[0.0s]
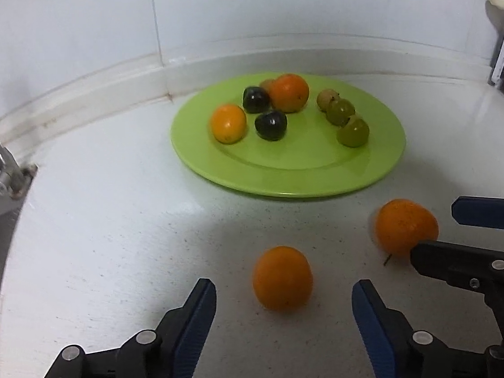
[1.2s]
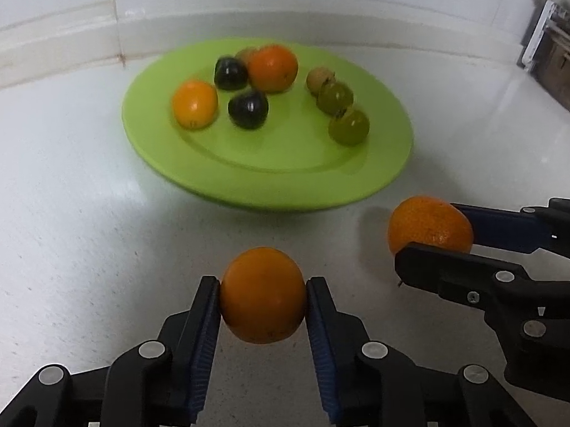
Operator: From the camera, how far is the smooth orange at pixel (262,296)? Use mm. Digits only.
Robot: 104
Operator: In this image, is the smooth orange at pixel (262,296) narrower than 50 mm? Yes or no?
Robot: yes
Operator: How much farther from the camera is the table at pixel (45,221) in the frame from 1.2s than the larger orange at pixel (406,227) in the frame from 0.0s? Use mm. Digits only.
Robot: 30
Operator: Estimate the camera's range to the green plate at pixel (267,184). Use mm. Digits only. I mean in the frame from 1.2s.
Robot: 194
